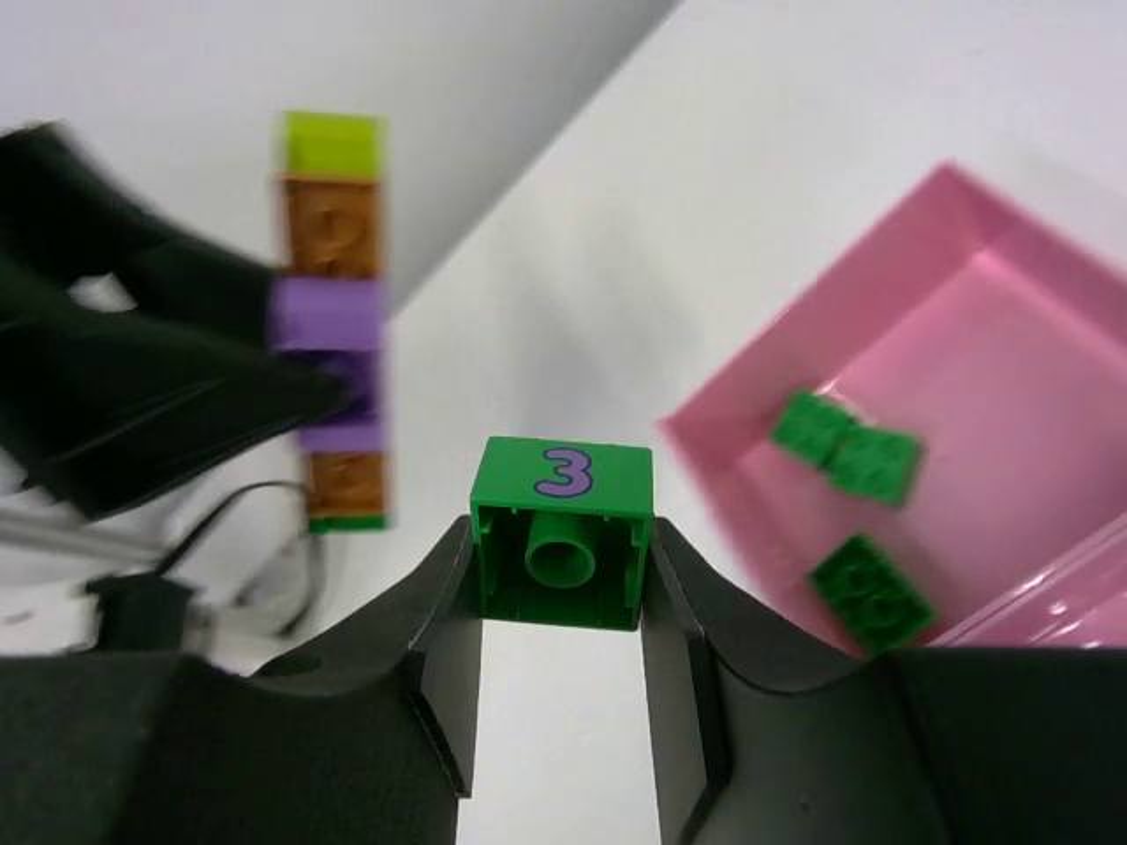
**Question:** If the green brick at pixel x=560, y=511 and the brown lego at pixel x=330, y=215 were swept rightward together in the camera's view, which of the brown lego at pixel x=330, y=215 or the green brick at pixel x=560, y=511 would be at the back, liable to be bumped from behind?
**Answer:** the brown lego

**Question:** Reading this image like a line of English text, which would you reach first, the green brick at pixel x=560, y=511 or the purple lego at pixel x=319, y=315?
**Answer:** the purple lego

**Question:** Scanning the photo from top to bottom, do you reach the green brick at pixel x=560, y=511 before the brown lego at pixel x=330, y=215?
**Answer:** no

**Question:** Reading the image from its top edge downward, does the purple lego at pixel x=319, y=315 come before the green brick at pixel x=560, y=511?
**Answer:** yes

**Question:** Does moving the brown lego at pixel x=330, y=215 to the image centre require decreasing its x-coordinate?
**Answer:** no

